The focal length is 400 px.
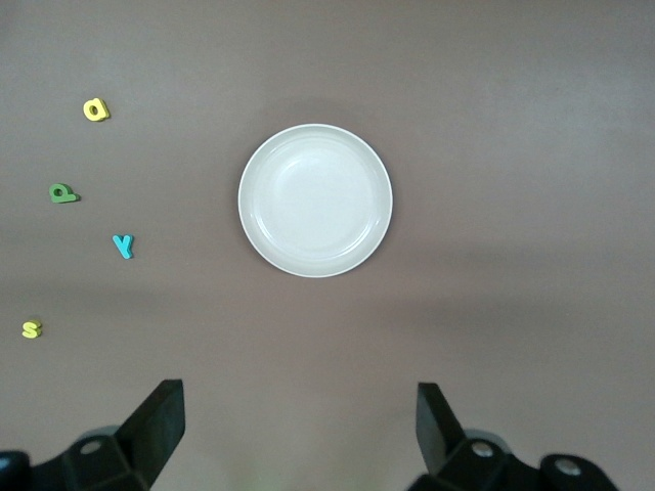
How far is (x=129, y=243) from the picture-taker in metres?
0.54

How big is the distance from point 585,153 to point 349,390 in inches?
18.35

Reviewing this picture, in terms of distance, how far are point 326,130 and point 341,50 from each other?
0.331 feet

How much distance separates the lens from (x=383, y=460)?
62.4 centimetres

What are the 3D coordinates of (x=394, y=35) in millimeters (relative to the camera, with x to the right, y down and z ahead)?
(80, -263, 488)

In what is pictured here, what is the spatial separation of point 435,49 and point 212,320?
47.0 centimetres

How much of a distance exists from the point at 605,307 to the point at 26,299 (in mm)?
831

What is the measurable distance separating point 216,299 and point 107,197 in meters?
0.20

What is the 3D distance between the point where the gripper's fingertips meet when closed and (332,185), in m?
0.39

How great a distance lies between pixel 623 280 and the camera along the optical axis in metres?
0.56

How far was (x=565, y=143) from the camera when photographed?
1.704ft

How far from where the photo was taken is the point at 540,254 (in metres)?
0.55

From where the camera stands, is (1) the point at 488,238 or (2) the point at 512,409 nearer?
(1) the point at 488,238

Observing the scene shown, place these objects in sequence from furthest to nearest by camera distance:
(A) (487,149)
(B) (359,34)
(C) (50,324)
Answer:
(C) (50,324) > (A) (487,149) > (B) (359,34)

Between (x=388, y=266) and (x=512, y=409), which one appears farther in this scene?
(x=512, y=409)

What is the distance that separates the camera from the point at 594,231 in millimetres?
545

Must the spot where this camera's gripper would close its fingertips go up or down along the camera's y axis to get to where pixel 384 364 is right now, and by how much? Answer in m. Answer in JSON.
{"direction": "down", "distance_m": 0.114}

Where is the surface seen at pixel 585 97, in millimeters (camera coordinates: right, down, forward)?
(331, -193, 507)

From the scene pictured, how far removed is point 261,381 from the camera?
590 mm

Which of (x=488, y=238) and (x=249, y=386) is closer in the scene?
(x=488, y=238)

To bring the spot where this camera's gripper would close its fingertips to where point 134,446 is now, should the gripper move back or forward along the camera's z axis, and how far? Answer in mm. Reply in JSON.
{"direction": "back", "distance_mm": 51}

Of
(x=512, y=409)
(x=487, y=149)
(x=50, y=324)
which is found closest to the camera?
(x=487, y=149)

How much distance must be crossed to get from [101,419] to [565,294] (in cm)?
71.7

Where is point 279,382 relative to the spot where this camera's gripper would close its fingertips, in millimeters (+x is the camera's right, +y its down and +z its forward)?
(-64, 142, 427)

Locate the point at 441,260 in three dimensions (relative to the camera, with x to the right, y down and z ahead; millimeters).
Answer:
(155, 18, 551)

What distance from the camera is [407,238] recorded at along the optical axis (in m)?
0.54

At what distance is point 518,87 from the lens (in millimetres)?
503
